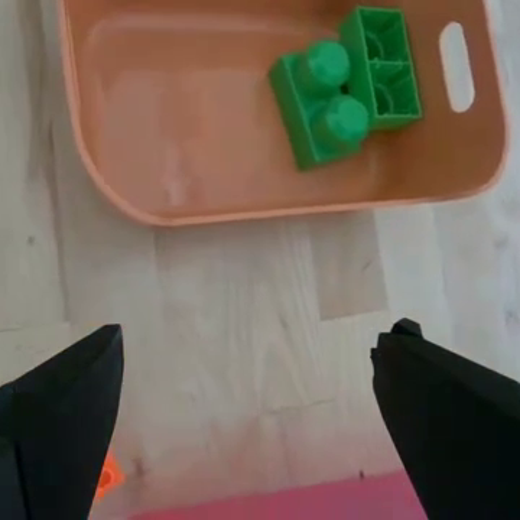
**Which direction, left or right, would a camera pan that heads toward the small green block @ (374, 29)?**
Right

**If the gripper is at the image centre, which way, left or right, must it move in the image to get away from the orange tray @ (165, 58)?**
Right

